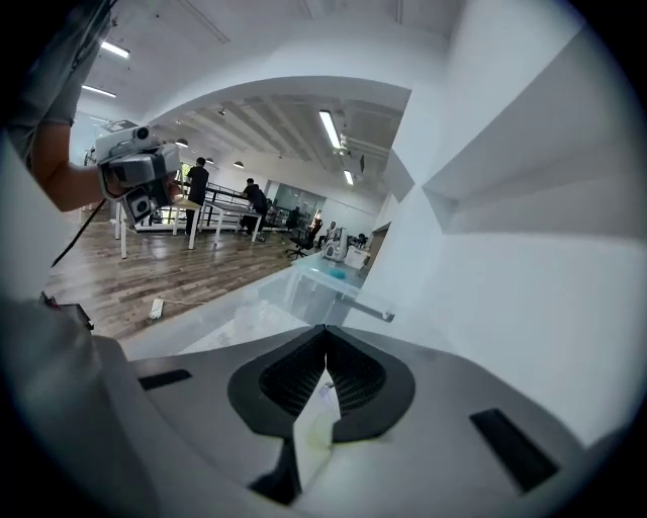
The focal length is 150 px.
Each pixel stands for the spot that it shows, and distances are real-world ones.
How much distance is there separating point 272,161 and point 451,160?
19.883ft

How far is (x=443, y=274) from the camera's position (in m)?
0.45

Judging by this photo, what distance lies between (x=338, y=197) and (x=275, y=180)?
236.9 cm

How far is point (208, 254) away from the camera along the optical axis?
224.1 centimetres

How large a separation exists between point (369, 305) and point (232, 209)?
3319 millimetres

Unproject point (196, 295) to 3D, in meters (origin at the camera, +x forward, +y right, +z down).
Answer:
(1.349, -1.422, 0.448)

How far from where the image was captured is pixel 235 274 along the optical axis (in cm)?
209.8

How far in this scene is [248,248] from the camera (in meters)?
3.24

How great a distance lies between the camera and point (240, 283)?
194.2cm

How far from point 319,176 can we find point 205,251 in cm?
427.0

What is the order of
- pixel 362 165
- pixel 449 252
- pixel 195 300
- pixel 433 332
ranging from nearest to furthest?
pixel 433 332 < pixel 449 252 < pixel 195 300 < pixel 362 165

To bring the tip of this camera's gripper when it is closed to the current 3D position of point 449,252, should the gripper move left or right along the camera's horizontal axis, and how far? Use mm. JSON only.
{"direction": "right", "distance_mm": 449}

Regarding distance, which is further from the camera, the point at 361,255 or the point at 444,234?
the point at 361,255

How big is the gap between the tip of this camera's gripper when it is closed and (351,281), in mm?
1367

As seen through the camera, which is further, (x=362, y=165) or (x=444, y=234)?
(x=362, y=165)

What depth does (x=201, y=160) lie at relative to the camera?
7.676 ft

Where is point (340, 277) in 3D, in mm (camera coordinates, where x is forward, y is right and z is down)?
(1372, 133, 205)

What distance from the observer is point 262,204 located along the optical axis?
12.765 ft

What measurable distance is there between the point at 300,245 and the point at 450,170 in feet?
11.71

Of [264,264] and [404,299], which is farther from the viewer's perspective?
[264,264]

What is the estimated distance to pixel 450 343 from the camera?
0.28 m

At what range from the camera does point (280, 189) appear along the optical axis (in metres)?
5.19

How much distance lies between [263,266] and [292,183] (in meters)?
3.62

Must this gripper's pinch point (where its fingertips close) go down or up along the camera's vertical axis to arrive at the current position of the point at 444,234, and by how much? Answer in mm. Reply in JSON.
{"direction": "up", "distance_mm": 140}

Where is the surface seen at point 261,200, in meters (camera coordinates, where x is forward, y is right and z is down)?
(3.867, -1.769, -1.500)

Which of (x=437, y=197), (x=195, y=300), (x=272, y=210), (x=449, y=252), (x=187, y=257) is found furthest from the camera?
(x=272, y=210)

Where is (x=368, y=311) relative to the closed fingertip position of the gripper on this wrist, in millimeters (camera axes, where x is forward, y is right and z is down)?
(310, 131, 109)
